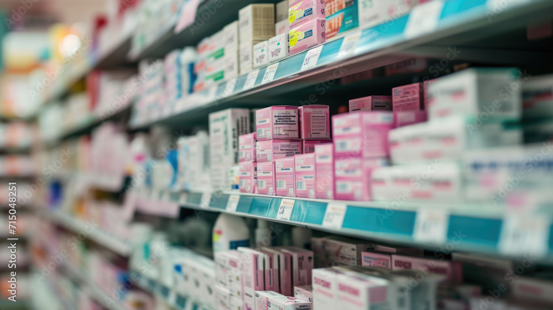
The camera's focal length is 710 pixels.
The z-distance from the camera to the product packaging @ (277, 149) is 131 cm.
The real-world distance between the medication box @ (324, 171) and the product packaging @ (277, 149) is approximately 19 cm.
The estimated distance from the plastic bottle on shelf @ (229, 233) to the pink medicine box @ (361, 133) is 60 cm.
Looking through the camera, the pink medicine box @ (361, 133) is about 105 cm away.
